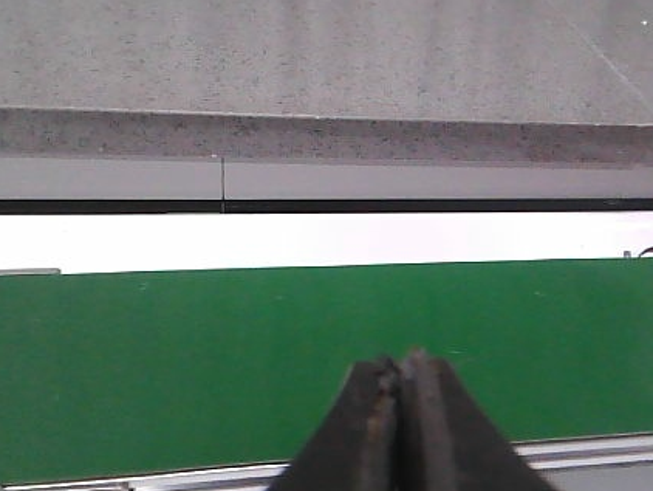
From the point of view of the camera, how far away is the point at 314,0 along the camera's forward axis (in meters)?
0.83

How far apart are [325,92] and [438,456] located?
58.0cm

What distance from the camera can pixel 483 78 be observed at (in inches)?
27.16

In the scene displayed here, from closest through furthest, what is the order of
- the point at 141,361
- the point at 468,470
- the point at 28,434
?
the point at 468,470 < the point at 28,434 < the point at 141,361

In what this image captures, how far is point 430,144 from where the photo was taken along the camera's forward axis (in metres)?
0.63

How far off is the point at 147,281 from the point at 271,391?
0.386 feet

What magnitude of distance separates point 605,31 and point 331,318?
21.76 inches

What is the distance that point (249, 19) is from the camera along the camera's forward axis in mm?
766

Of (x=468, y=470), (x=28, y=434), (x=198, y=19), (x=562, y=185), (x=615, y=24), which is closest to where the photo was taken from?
(x=468, y=470)

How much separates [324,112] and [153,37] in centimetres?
19.8

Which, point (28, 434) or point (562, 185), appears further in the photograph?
point (562, 185)

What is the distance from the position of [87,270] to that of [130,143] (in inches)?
4.07

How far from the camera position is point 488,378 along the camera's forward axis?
0.42 m

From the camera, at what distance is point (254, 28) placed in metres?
0.75

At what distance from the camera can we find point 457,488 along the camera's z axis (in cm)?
7.5

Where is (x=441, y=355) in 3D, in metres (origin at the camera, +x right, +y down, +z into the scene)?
(0.066, 0.063, 0.430)

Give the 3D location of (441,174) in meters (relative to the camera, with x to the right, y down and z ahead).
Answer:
(0.101, -0.063, 0.660)

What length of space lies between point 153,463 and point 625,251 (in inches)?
17.57

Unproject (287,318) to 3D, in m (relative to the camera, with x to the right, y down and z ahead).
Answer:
(-0.023, 0.043, 0.449)

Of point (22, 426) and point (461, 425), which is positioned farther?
point (22, 426)

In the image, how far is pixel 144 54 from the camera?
67.7 cm

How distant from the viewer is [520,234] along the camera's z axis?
2.148ft

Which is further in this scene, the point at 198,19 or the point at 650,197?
the point at 198,19
